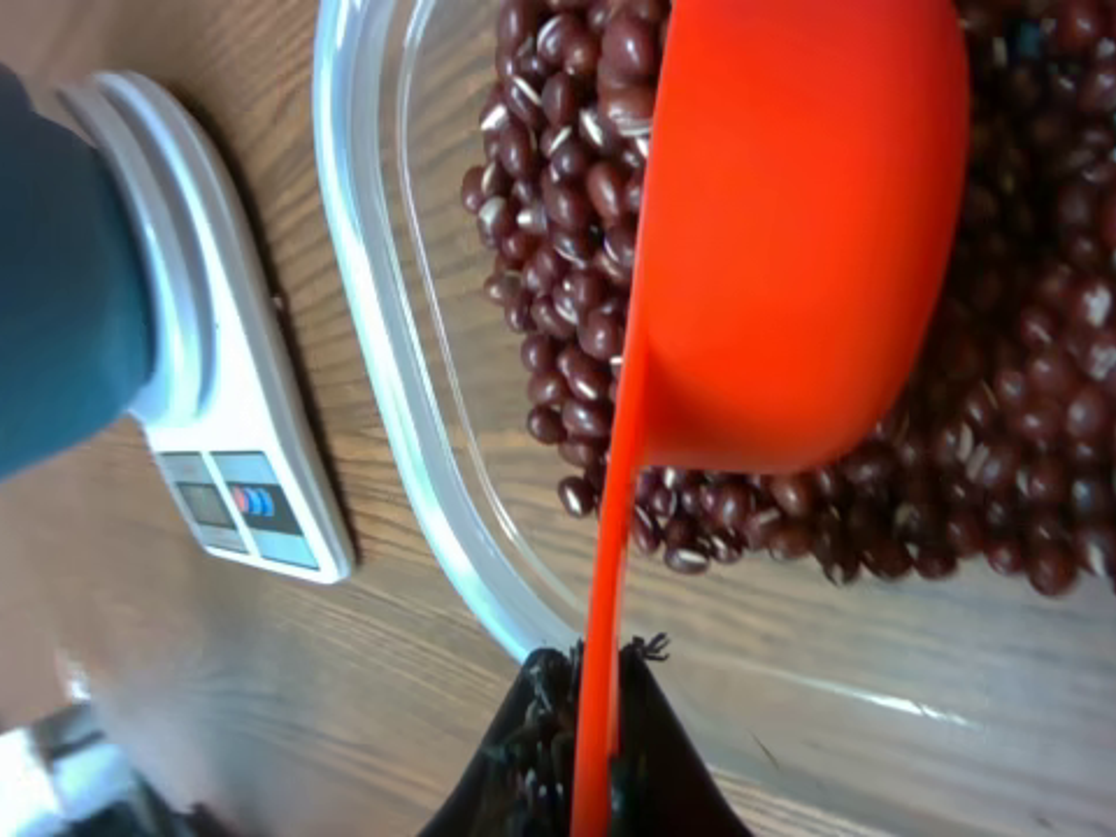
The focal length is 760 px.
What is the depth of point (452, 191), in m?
0.210
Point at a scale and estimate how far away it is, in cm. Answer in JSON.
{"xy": [217, 408], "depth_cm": 31.0}
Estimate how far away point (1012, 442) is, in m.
0.099
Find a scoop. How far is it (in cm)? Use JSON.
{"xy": [810, 117], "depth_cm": 8.2}
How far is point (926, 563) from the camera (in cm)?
10.3
